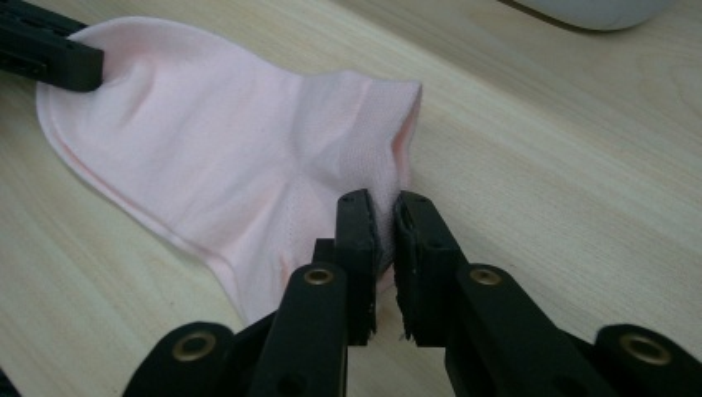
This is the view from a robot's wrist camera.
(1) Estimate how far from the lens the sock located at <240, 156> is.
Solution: 14.4 centimeters
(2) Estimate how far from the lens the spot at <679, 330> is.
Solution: 11.9 centimeters
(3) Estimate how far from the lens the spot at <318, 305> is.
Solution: 6.2 centimeters
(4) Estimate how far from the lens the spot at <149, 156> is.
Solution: 15.7 centimeters
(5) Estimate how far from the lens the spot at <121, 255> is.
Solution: 14.9 centimeters
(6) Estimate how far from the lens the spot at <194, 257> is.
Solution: 14.4 centimeters
